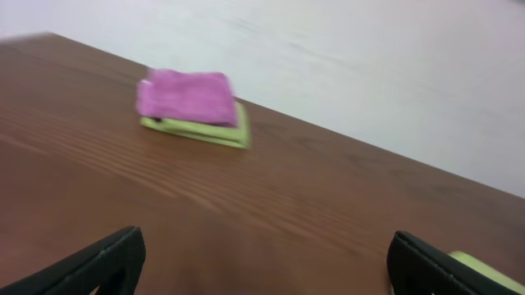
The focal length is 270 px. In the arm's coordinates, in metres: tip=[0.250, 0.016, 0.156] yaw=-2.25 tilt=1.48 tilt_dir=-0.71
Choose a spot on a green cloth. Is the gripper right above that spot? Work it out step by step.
Green cloth: pixel (223, 135)
Going straight down, the gripper lands: below the picture
Offset right in the picture ≈ -0.022 m
Offset up in the picture ≈ 0.316 m
Picture right, in the arm's axes = (cos(yaw), sin(yaw)) = (cos(-2.25), sin(-2.25)) = (-0.628, -0.778)
Picture up, in the arm's axes = (-sin(yaw), cos(yaw)) = (0.778, -0.628)
Move = offset right × picture right + offset up × picture up = -0.022 × (-0.628, -0.778) + 0.316 × (0.778, -0.628) = (0.260, -0.181) m
Goal = tip + move = (0.250, 0.016) + (0.260, -0.181) = (0.510, -0.165) m
Length of the move = √(0.260² + (-0.181)²) = 0.317 m
Lined up (within 0.02 m)? 0.317 ≥ 0.02, so no
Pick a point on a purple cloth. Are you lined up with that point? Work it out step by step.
Purple cloth: pixel (183, 97)
Going straight down, the gripper lands: below the picture
Offset right in the picture ≈ -0.101 m
Offset up in the picture ≈ 0.346 m
Picture right, in the arm's axes = (cos(yaw), sin(yaw)) = (cos(-2.25), sin(-2.25)) = (-0.628, -0.778)
Picture up, in the arm's axes = (-sin(yaw), cos(yaw)) = (0.778, -0.628)
Move = offset right × picture right + offset up × picture up = -0.101 × (-0.628, -0.778) + 0.346 × (0.778, -0.628) = (0.333, -0.139) m
Goal = tip + move = (0.250, 0.016) + (0.333, -0.139) = (0.583, -0.123) m
Length of the move = √(0.333² + (-0.139)²) = 0.361 m
Lined up (within 0.02 m)? 0.361 ≥ 0.02, so no
